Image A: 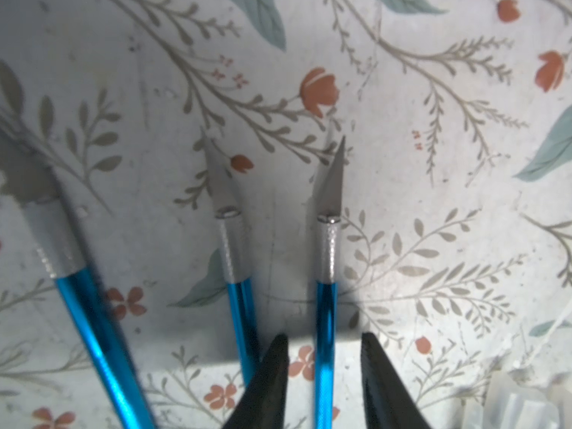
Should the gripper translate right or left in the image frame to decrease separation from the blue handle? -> left
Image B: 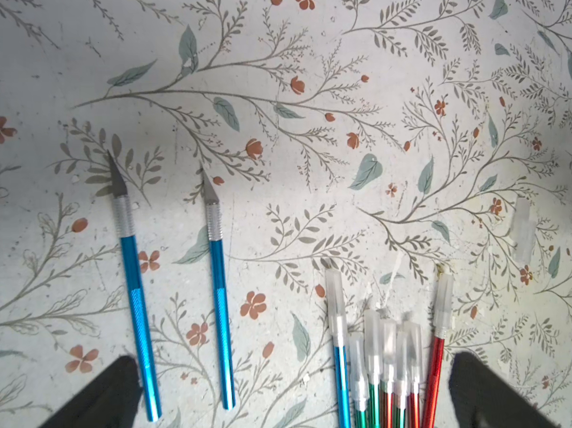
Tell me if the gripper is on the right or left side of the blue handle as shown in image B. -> right
